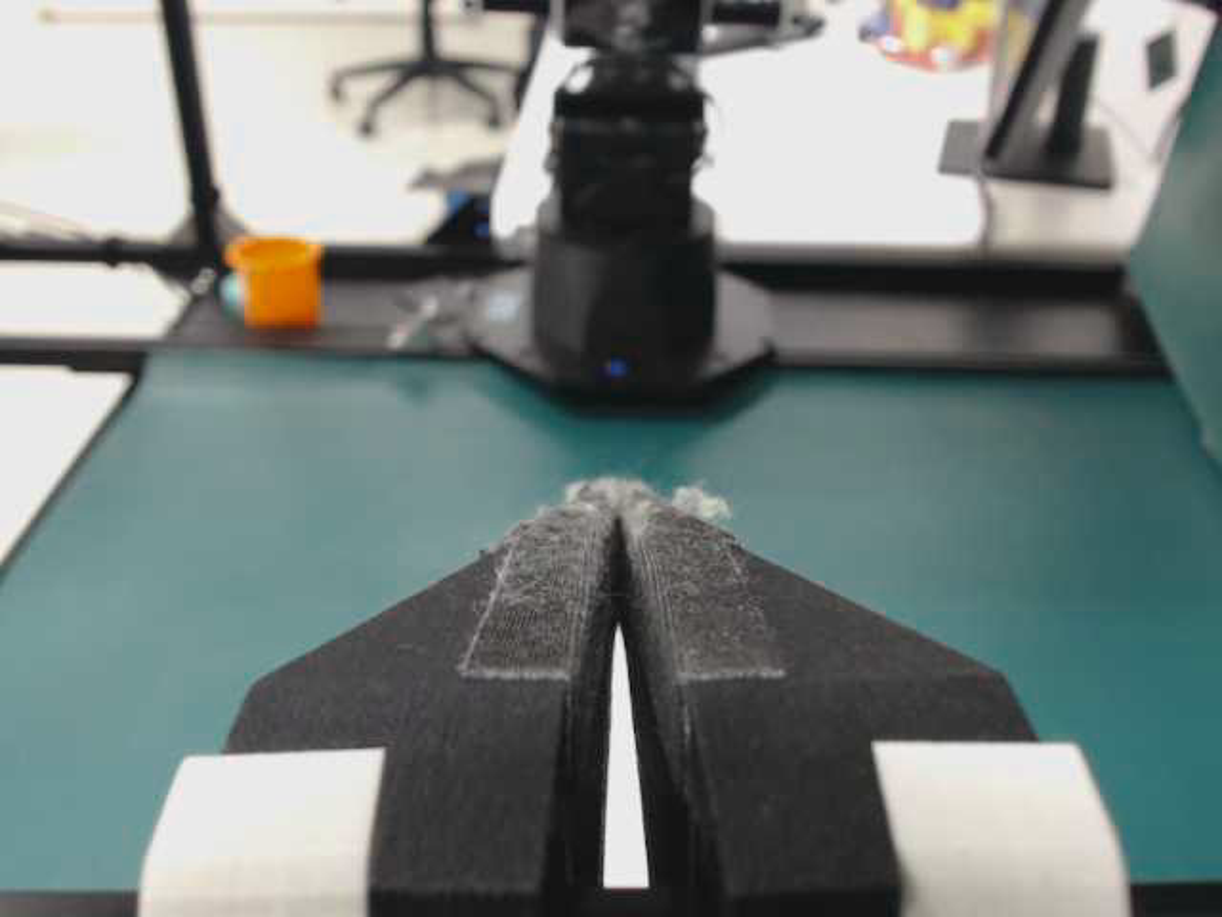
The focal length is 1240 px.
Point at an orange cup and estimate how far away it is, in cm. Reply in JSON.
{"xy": [281, 279], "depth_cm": 83.0}
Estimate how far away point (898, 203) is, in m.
1.113
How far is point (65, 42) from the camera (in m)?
3.118
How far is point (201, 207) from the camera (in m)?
0.962
